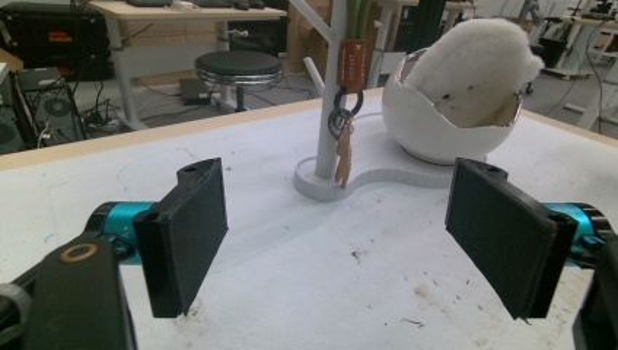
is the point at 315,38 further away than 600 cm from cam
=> Nope
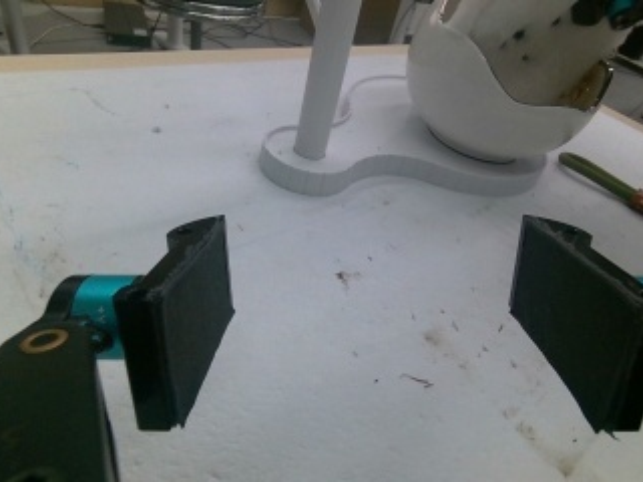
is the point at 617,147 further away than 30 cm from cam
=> Yep
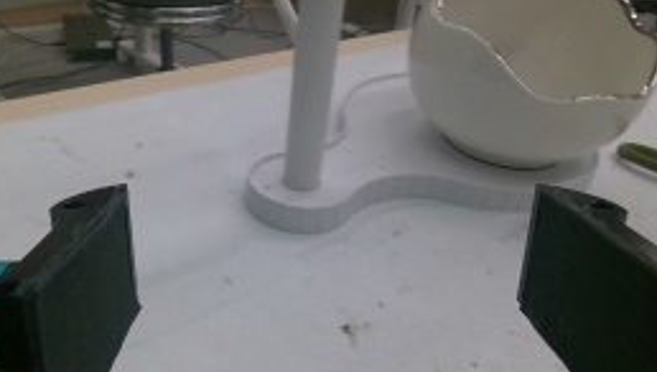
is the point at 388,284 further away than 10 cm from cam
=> Yep
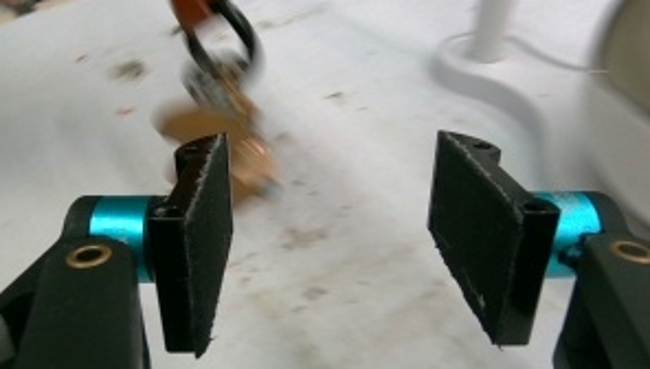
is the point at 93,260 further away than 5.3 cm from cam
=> Yep
